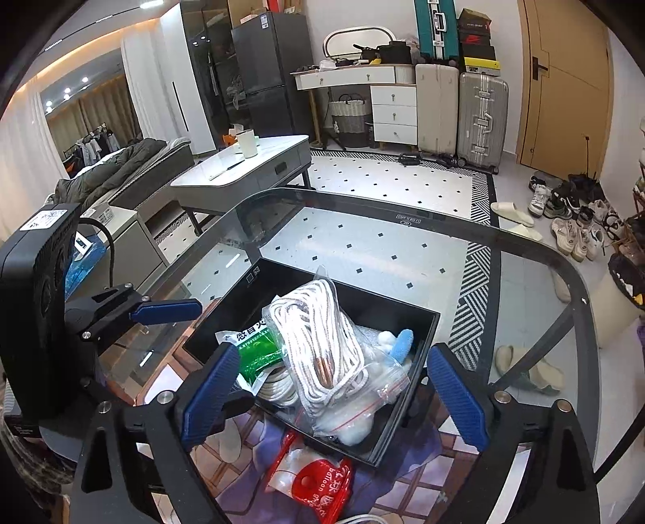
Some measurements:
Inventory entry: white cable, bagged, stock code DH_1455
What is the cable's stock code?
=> DH_1455
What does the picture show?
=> A gripper's view over a glass table holding a black tray with a bagged white cable and small packets, in a room with suitcases, shoes, a fridge and a bed.
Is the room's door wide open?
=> No, the door is closed.
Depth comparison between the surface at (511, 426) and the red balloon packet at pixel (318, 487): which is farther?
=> the red balloon packet at pixel (318, 487)
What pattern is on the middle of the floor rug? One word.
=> Dotted
